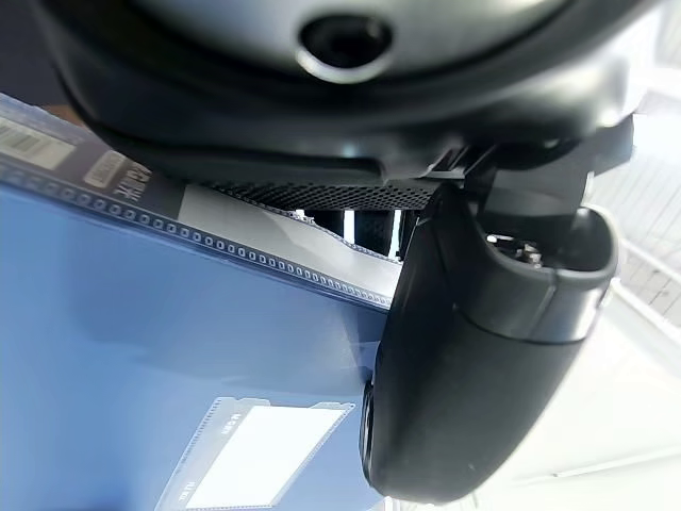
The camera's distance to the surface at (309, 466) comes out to 13.0 centimetres.
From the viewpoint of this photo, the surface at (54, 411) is 10.9 centimetres away.
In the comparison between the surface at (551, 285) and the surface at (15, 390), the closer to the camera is the surface at (551, 285).
